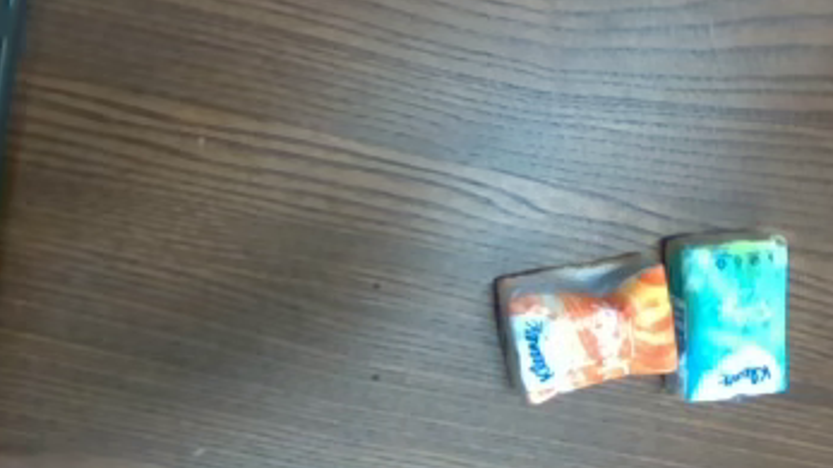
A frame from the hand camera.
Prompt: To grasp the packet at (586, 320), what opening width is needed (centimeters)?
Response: 7.4

